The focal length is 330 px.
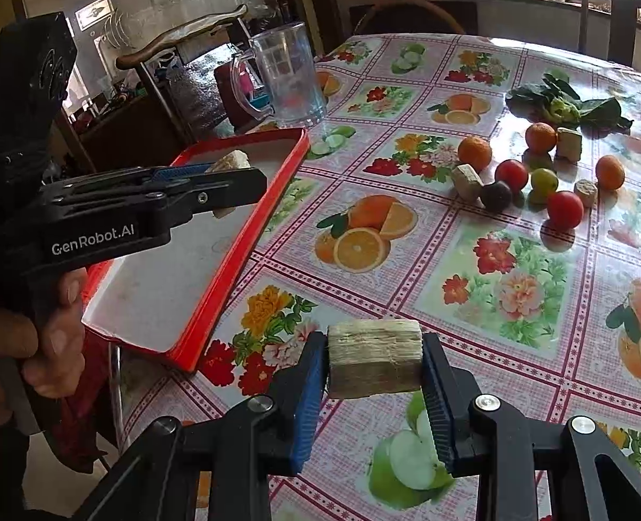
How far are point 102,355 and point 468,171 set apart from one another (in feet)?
1.279

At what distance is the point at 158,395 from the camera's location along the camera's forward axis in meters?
0.221

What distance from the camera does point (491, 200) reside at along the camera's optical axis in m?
0.242

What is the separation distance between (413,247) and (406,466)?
0.160 meters

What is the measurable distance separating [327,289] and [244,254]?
81 mm

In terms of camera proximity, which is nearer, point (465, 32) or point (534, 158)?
point (534, 158)

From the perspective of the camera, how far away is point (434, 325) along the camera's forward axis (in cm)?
19.9

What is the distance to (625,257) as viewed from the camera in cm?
17.6

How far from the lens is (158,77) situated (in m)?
1.103

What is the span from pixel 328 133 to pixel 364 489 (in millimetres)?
399

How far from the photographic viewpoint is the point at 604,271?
6.96 inches

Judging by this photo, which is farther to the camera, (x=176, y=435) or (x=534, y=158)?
(x=534, y=158)

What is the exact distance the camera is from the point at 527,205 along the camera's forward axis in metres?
0.241

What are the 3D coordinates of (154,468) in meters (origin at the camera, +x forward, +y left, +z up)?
(0.056, 0.039, -0.046)

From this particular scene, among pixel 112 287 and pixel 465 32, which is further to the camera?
pixel 465 32

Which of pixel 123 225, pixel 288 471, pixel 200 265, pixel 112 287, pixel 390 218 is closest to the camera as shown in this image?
pixel 288 471

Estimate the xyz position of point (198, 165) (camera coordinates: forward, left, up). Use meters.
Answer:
(0.185, 0.076, 0.056)

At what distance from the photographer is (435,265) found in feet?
0.754

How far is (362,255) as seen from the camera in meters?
0.255

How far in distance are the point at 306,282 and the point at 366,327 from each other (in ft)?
0.468

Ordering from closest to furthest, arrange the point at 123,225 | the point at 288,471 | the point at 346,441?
the point at 288,471 → the point at 123,225 → the point at 346,441

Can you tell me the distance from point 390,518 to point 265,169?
1.207 ft

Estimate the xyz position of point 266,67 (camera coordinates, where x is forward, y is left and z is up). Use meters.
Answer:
(0.391, 0.083, 0.262)
